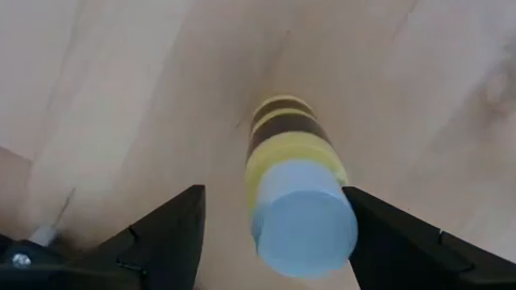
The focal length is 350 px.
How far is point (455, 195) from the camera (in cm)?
19.0
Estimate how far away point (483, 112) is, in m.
0.174
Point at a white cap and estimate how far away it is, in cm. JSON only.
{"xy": [304, 224], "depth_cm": 8.8}
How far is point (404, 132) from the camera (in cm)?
17.9
